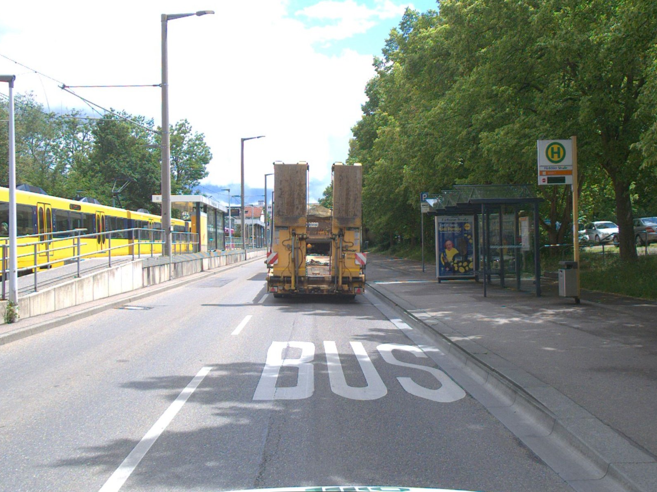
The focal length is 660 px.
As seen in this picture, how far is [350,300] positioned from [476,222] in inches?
251

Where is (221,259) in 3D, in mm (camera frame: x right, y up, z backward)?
(-6235, -754, -38540)

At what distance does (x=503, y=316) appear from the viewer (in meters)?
12.2

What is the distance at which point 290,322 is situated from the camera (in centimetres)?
1323

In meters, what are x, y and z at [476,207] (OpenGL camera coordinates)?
(4.34, 1.08, -19.45)

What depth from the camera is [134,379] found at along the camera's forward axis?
755 cm

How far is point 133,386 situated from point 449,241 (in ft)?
54.5

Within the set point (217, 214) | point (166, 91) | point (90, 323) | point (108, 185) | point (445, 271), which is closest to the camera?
point (90, 323)

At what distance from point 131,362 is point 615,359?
19.5 feet

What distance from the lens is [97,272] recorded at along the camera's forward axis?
16286 millimetres

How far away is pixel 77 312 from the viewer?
44.0 feet

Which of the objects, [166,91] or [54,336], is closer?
[54,336]

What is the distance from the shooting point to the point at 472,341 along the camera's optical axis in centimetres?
943

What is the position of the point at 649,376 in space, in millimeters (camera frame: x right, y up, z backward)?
(3269, -1273, -6786)

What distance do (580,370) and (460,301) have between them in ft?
27.0

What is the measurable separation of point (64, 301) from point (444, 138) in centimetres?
1126

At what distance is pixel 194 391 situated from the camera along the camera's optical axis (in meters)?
6.86

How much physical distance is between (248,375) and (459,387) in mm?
2414

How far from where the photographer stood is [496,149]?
1611 centimetres

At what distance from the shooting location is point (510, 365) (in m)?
7.43

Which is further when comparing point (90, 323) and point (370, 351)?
point (90, 323)

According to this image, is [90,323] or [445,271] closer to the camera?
[90,323]

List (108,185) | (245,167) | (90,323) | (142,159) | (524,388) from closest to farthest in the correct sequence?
(524,388)
(90,323)
(245,167)
(108,185)
(142,159)
